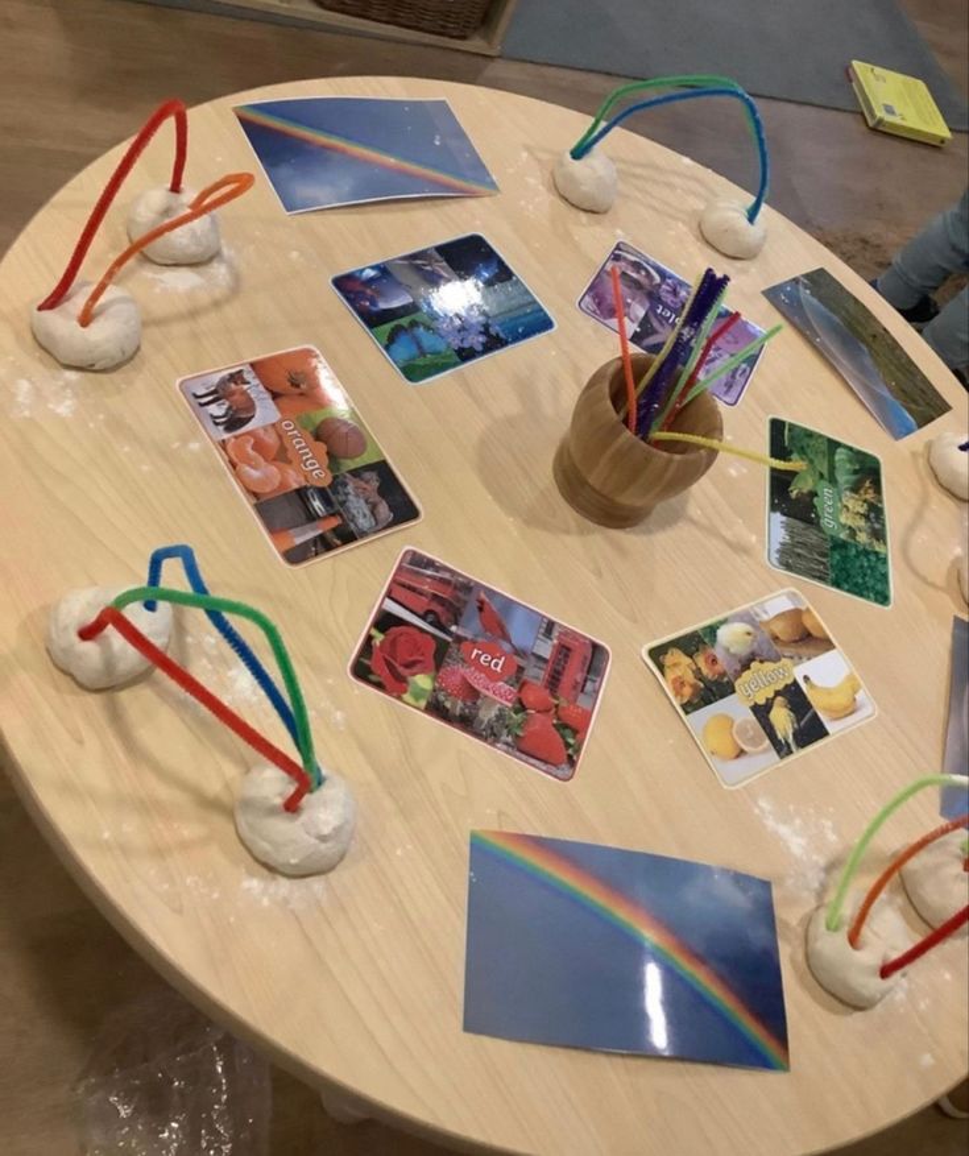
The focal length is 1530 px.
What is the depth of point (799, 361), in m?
1.61
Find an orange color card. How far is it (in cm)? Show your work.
Position in the image: (299, 454)
Opposite edges: (223, 367), (376, 535)
Size in pixels = √((376 - 223)² + (535 - 367)²) = 227 px
True size ≈ 19.8 cm
Distance from the camera = focal length · true size / size in pixels = 1530 · 19.8 / 227 = 133.5 cm
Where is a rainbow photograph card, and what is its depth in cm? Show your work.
Position in the image: (622, 952)
Opposite edges: (469, 912), (783, 994)
Size in pixels = √((783 - 469)² + (994 - 912)²) = 325 px
True size ≈ 25.1 cm
Distance from the camera = focal length · true size / size in pixels = 1530 · 25.1 / 325 = 118.2 cm
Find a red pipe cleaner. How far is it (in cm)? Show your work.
Position in the image: (199, 696)
Opposite edges: (99, 614), (307, 788)
Size in pixels = √((307 - 99)² + (788 - 614)²) = 271 px
True size ≈ 19.9 cm
Distance from the camera = focal length · true size / size in pixels = 1530 · 19.9 / 271 = 112.4 cm
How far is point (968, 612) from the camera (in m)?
1.48
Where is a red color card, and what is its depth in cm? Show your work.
Position in the image: (483, 663)
Opposite edges: (377, 603), (591, 724)
Size in pixels = √((591 - 377)² + (724 - 603)²) = 246 px
True size ≈ 20.6 cm
Distance from the camera = focal length · true size / size in pixels = 1530 · 20.6 / 246 = 128.1 cm
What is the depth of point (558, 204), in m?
1.62
